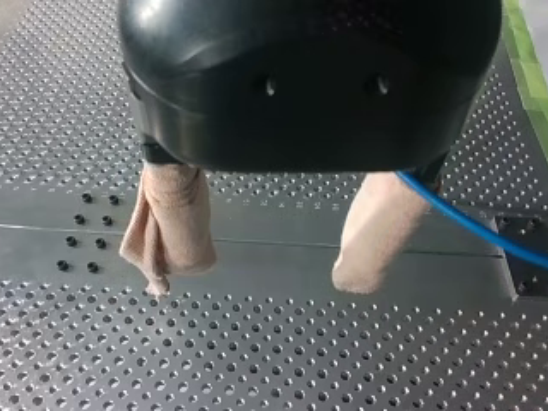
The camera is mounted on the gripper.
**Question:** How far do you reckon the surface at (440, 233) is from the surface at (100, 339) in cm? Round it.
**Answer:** About 36 cm

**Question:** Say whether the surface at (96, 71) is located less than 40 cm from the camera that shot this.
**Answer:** Nope

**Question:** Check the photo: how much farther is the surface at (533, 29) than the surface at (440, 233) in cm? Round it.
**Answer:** About 27 cm

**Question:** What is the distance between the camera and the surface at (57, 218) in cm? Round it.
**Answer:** About 55 cm

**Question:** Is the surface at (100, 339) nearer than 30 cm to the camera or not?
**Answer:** Nope

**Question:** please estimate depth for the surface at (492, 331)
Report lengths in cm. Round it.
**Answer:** About 49 cm

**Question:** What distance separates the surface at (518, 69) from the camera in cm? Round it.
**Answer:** About 76 cm

